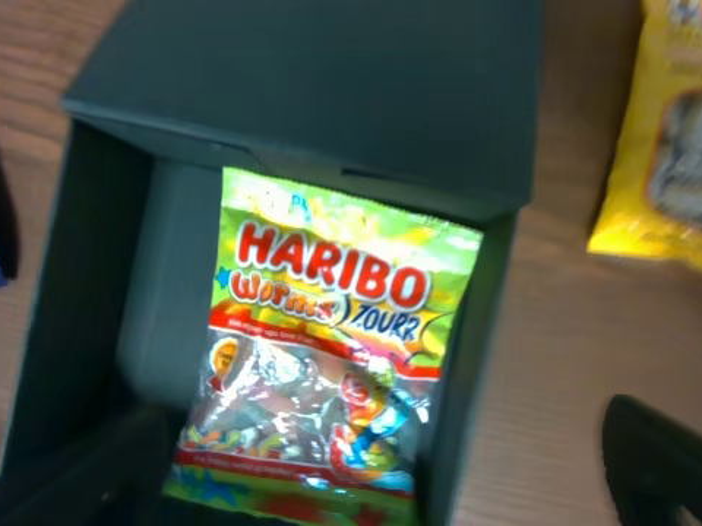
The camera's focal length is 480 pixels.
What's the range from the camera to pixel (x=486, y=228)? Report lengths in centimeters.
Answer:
about 24.4 centimeters
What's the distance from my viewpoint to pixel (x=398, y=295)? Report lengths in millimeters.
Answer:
about 258 millimeters
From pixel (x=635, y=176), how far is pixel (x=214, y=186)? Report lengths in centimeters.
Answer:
about 23.5 centimeters
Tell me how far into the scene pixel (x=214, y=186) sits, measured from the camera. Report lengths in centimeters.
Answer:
about 28.1 centimeters
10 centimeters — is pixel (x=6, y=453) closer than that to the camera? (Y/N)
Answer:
N
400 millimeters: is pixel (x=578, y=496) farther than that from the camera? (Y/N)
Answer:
N
